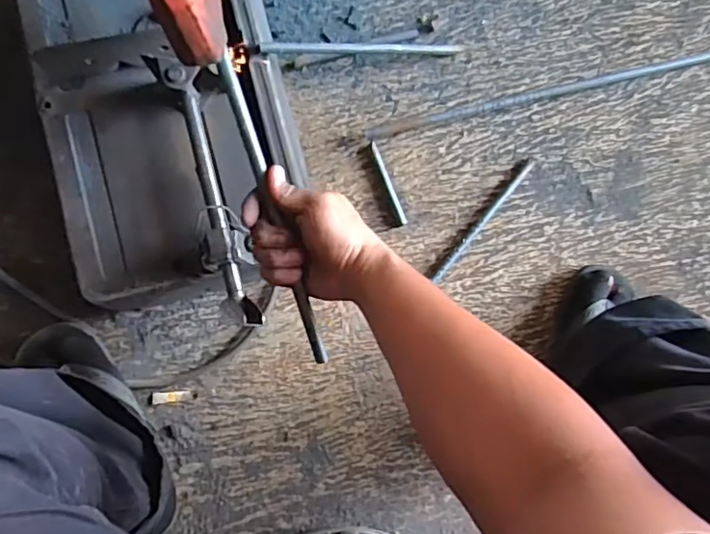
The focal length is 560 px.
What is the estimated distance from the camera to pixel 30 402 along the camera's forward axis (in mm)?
460

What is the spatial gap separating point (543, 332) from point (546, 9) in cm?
43.2

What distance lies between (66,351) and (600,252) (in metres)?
0.639

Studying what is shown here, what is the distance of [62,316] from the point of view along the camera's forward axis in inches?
26.81

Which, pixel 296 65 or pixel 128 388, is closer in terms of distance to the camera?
pixel 128 388

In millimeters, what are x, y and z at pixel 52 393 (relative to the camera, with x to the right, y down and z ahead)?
(-246, 104, 488)

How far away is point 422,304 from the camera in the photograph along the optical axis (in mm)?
394

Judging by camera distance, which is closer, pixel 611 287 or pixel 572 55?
pixel 611 287

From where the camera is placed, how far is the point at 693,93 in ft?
2.363

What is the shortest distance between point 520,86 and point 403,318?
0.458m

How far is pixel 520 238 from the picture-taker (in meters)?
0.700

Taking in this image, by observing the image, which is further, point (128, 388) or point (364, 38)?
point (364, 38)

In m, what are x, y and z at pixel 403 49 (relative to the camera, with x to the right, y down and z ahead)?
(0.064, -0.279, 0.719)

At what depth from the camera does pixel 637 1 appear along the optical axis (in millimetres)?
731

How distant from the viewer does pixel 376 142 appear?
2.303 feet

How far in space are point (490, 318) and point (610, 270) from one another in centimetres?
16.3

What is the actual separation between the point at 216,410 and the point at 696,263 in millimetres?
633

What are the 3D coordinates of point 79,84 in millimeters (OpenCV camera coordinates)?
(-293, -196, 639)

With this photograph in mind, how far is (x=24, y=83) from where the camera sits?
689mm

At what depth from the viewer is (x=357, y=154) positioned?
27.79 inches

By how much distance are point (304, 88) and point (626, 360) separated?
0.496 m
